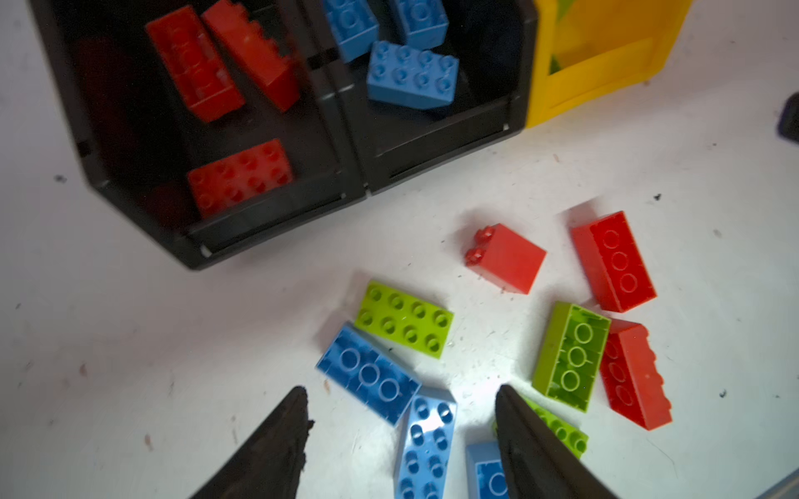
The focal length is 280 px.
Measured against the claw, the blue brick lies right.
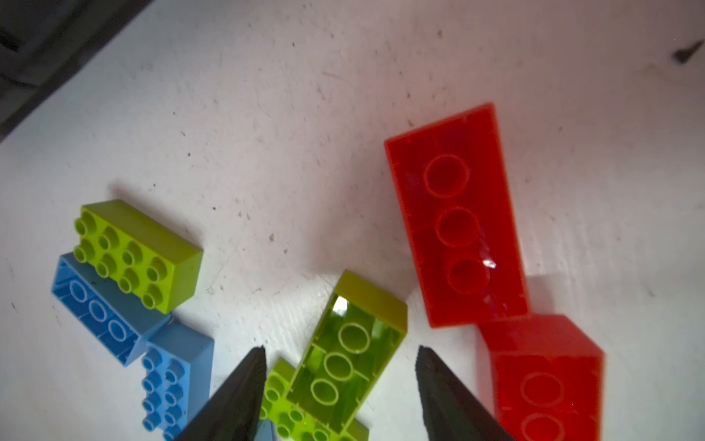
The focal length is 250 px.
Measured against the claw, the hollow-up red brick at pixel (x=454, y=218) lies right.
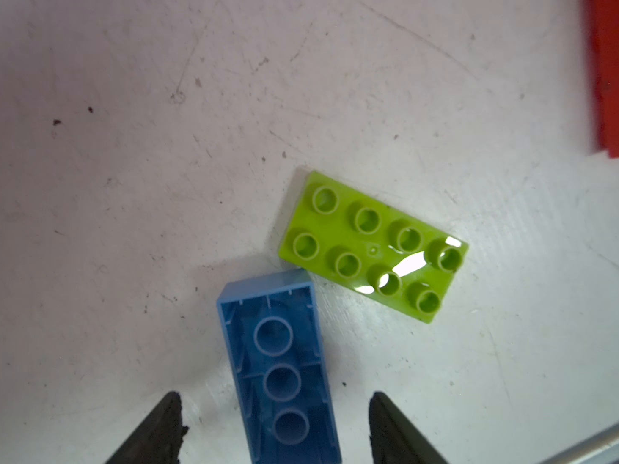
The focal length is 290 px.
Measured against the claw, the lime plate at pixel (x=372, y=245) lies right.
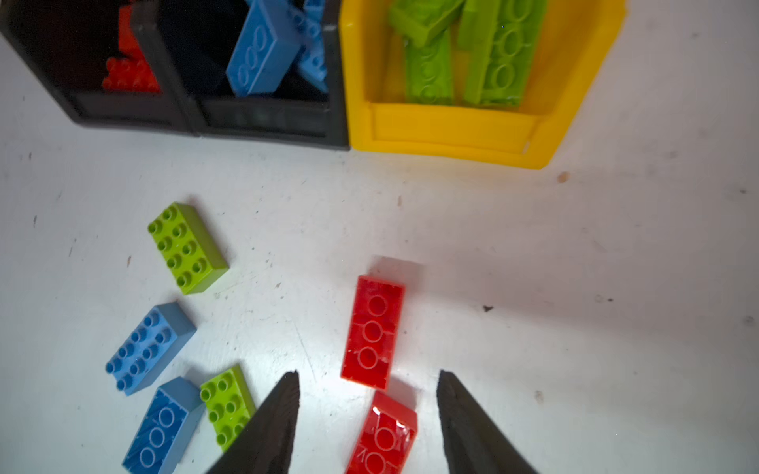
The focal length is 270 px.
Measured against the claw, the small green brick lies left.
